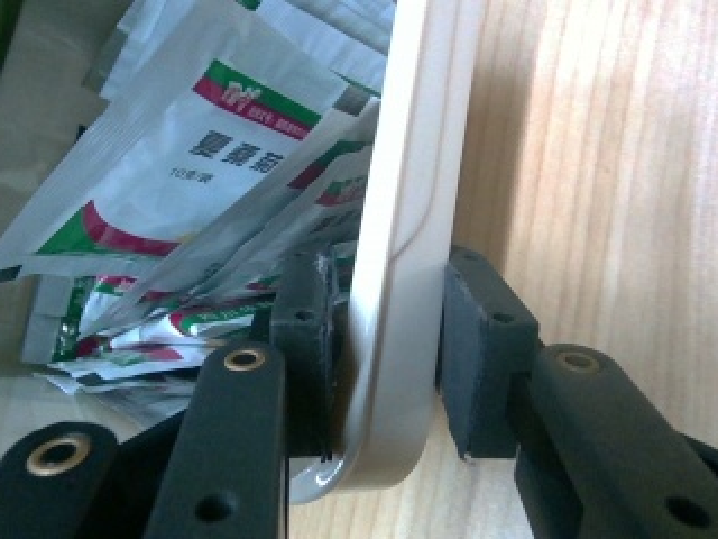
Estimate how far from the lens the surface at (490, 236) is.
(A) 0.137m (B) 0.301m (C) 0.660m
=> (A)
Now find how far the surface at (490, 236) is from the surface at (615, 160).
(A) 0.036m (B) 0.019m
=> (A)
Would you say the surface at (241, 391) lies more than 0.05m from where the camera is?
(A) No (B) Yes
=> (B)
